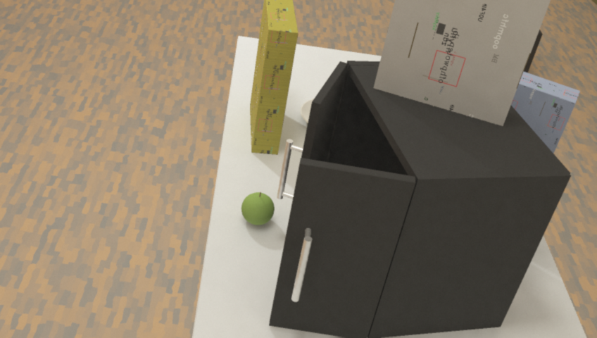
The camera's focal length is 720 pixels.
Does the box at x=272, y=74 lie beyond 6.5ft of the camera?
No
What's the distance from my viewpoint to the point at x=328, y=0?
The depth is 15.1ft.
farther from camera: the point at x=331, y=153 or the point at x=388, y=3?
Farther: the point at x=388, y=3
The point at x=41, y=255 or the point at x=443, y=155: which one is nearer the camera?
I'd say the point at x=443, y=155.
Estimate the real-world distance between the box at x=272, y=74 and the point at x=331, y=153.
roughly 0.7ft
